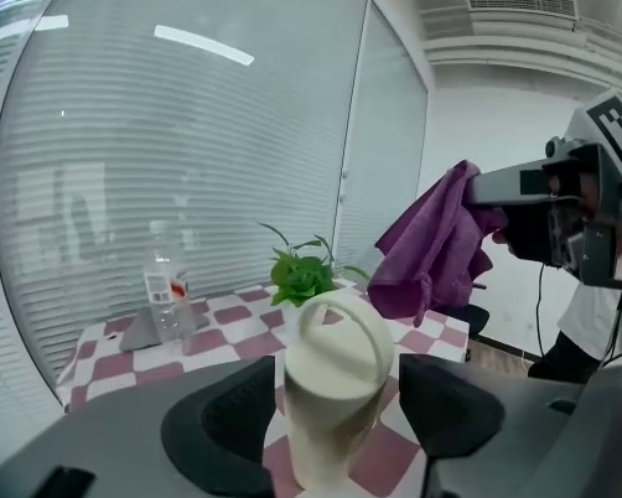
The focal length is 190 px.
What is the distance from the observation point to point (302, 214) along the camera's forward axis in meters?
0.73

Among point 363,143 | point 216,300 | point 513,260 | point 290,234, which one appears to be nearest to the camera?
point 216,300

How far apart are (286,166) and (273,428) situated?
0.68m

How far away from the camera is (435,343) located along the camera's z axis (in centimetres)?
33.7

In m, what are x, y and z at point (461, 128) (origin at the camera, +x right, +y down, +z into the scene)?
(1.337, -1.176, 1.246)

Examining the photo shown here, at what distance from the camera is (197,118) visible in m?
0.41

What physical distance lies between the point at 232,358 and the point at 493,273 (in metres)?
1.95

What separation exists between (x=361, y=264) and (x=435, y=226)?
0.99m

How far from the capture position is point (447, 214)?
11.7 centimetres

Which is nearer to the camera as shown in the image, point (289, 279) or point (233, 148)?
point (289, 279)

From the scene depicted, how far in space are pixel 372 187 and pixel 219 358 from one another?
102.6cm

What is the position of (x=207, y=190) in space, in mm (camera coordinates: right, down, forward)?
(-284, -162, 486)

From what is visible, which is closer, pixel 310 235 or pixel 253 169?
pixel 253 169

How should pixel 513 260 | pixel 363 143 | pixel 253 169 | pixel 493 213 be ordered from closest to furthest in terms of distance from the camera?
pixel 493 213, pixel 253 169, pixel 363 143, pixel 513 260

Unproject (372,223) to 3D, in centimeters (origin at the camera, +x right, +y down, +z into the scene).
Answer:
(36.4, -15.7, 107.7)

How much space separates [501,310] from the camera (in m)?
1.12

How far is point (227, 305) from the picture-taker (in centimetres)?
47.9

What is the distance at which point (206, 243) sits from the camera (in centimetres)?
51.3

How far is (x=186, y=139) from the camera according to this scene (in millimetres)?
413

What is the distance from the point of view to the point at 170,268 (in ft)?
0.87

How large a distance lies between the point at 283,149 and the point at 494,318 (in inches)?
82.64

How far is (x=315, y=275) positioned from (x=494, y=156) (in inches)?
76.15

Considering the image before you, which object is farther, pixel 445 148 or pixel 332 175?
pixel 445 148
